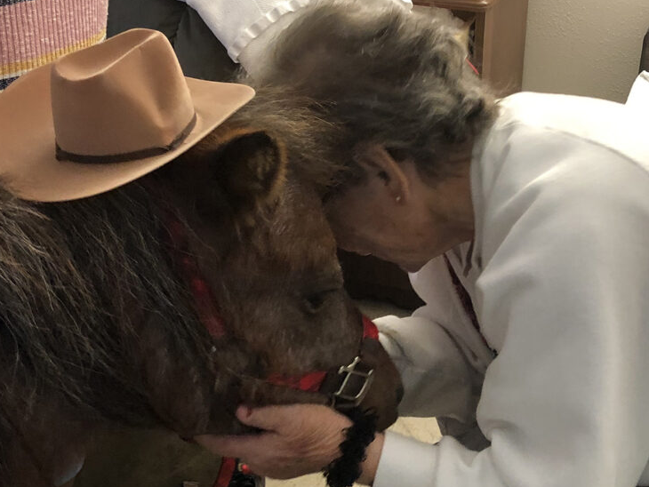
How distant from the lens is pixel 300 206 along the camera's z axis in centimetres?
86

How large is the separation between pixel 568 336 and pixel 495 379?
0.12 m

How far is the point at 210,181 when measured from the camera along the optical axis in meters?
0.79

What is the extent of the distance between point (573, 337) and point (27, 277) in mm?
534

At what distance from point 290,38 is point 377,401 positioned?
44 cm

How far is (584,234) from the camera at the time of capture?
2.85ft

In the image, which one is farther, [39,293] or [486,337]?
[486,337]

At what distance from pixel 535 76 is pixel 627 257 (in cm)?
198

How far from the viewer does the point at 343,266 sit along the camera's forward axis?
219cm

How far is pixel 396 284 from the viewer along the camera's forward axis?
2.18 metres

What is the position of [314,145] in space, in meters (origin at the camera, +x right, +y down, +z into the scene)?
(-0.01, -0.10, 0.88)

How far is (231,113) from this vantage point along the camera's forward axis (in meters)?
0.81

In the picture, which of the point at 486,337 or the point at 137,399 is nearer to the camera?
the point at 137,399

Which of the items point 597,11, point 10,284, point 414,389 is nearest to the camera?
point 10,284

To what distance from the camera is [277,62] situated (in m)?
0.98

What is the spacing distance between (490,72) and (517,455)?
4.82ft

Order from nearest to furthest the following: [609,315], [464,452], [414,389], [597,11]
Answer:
[609,315]
[464,452]
[414,389]
[597,11]

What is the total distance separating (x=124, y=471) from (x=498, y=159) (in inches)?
30.2

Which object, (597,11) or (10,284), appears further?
(597,11)

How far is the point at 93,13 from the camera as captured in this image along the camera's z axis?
103cm

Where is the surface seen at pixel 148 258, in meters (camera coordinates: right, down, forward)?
(-0.16, 0.01, 0.77)

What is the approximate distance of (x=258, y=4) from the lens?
1.33 metres

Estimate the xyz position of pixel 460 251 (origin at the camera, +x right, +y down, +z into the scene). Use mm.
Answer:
(177, 10, 1117)
